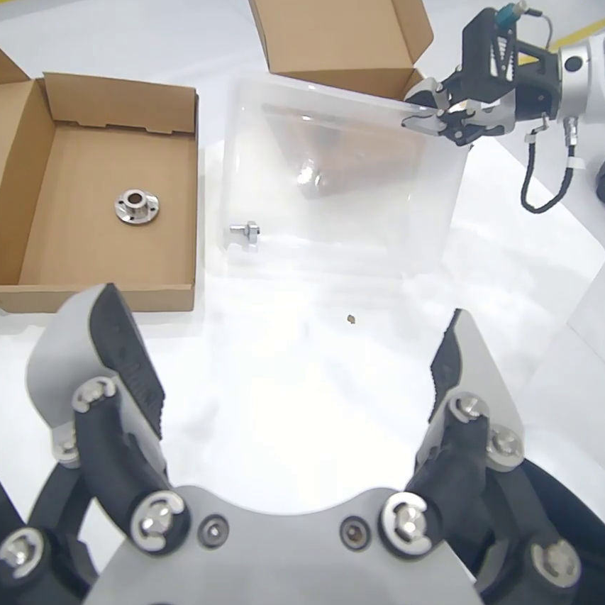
(1) To pick up the round flange at (137, 207), how wide is it across? Measure in m. Answer in JSON.
Solution: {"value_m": 0.057}
